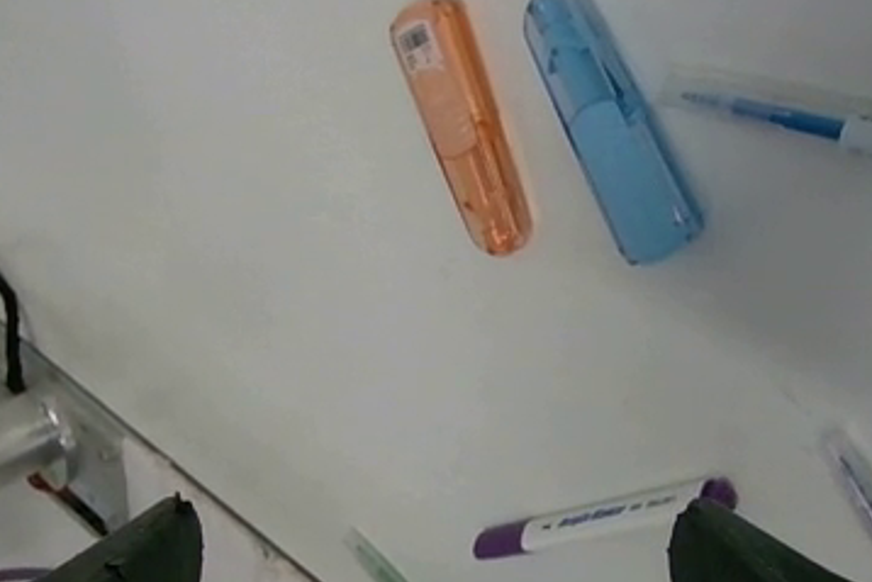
Measuring horizontal pixel position from the image's left edge, is the blue highlighter at (649, 208) farther from that edge than the orange highlighter at (432, 37)?
Answer: yes
Suppose a robot must pull the blue highlighter at (649, 208), not push it, so it ends up further off-centre in the image. Which side of the blue highlighter at (649, 208) should the gripper hold, right or left?
Answer: right
